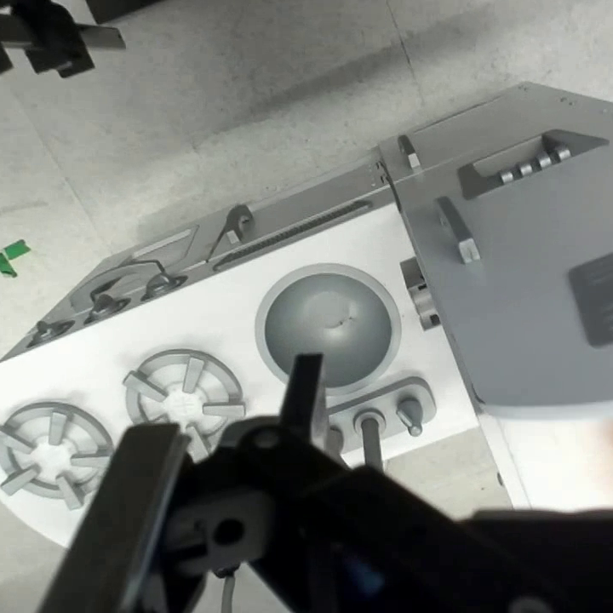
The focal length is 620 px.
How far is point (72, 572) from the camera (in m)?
0.083
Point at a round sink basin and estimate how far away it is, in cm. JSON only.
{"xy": [329, 313], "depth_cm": 73.6}
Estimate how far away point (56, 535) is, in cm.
79.3
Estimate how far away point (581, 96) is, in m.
0.766
